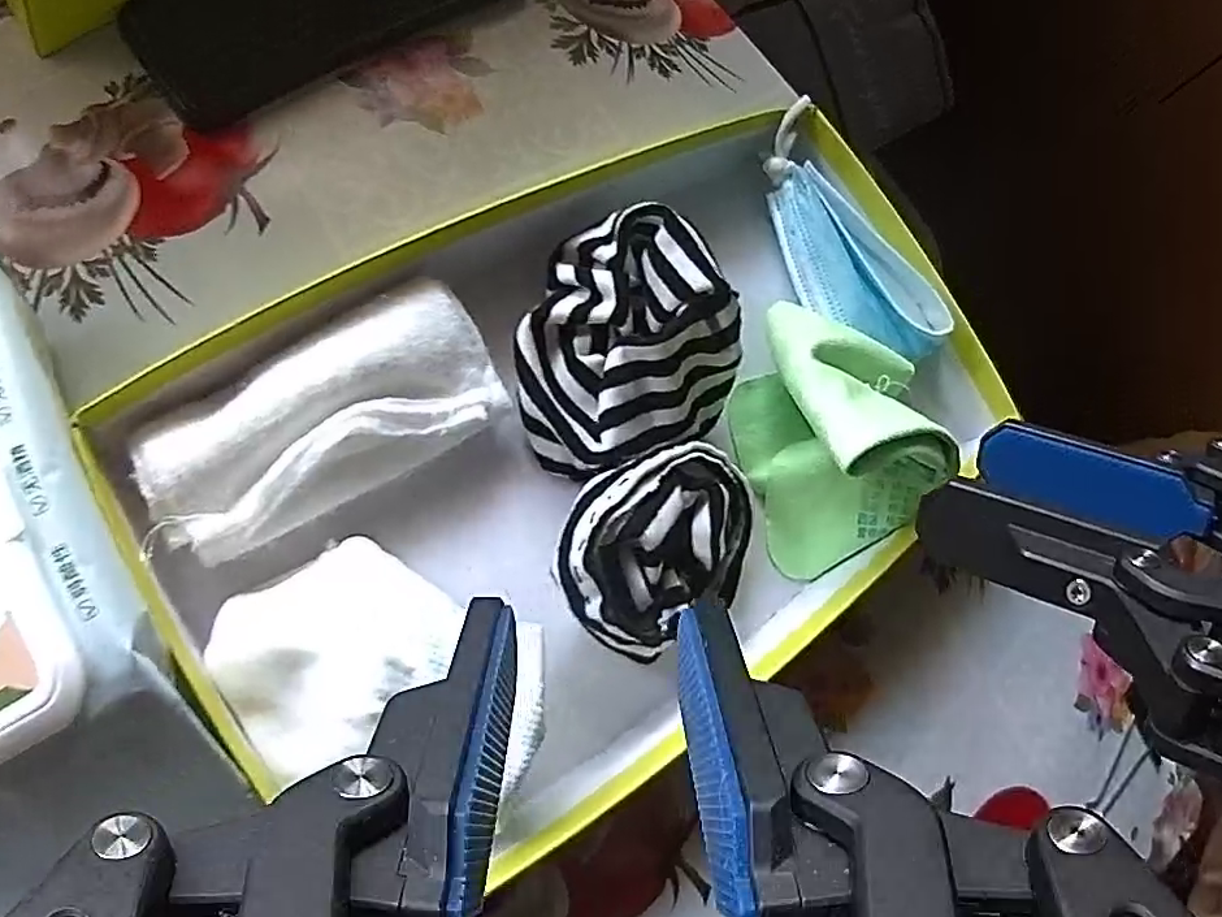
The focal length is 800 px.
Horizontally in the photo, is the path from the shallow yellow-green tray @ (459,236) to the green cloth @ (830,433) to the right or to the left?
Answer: Right.
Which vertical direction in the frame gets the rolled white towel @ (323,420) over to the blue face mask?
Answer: Up.
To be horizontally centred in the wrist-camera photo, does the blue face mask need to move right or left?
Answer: Left.
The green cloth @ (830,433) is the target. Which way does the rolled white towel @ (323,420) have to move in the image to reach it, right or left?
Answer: Right.
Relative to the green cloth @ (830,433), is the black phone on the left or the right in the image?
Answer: Left.
